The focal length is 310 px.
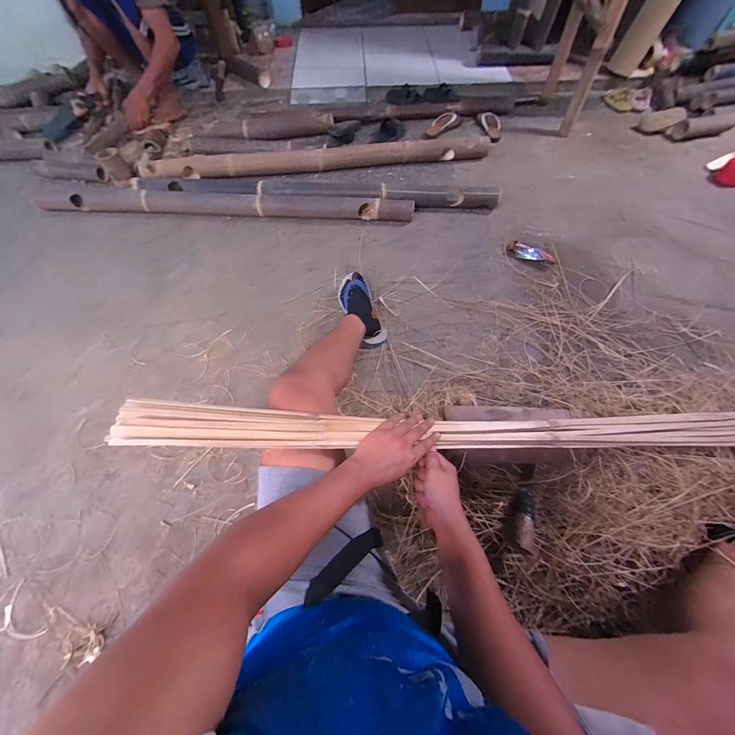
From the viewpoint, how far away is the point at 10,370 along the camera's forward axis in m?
0.911

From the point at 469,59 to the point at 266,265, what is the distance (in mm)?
1646

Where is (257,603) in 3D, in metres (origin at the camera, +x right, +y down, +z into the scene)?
(-0.107, 0.229, 0.302)

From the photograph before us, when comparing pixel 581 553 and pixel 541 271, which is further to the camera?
pixel 541 271

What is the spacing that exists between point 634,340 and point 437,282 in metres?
0.676

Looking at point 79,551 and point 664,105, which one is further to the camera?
point 664,105

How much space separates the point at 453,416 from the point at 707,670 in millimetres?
500

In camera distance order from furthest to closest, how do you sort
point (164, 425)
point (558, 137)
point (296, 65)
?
point (296, 65)
point (558, 137)
point (164, 425)

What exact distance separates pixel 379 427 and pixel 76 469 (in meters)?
0.820

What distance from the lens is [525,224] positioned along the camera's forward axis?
127.8cm

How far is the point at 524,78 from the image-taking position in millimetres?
1566

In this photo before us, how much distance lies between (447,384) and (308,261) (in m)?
0.663

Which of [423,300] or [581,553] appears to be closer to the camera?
[581,553]

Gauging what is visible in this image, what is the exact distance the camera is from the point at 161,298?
3.438ft

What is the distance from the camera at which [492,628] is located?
1.287 feet

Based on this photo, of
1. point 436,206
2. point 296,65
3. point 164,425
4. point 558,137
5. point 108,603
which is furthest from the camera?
point 296,65

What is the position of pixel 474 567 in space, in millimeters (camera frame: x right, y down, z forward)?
(149, 277, 433)

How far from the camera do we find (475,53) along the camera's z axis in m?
1.649

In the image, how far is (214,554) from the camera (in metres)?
0.291

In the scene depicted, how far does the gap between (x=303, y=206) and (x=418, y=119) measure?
31.01 inches

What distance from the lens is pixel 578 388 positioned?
0.851 metres

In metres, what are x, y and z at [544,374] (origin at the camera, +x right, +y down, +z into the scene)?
(0.524, 0.021, 0.922)

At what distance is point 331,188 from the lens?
1296 millimetres
